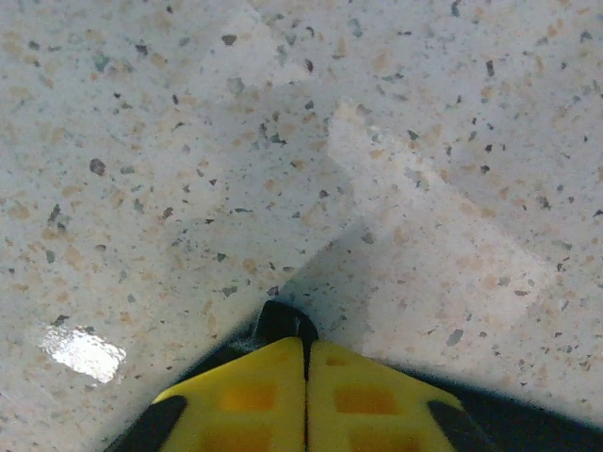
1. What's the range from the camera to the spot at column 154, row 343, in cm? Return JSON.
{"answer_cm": 9.2}
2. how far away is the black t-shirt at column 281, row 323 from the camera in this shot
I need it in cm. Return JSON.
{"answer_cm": 9.2}
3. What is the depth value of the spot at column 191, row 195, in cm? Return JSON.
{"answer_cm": 8.4}
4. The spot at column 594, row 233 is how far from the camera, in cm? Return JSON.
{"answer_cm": 9.5}
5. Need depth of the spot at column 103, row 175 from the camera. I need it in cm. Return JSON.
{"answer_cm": 8.1}
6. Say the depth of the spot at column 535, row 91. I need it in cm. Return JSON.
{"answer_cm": 8.5}
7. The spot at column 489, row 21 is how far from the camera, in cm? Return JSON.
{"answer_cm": 8.1}
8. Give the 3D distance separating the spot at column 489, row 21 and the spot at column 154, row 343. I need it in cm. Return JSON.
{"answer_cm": 10.9}
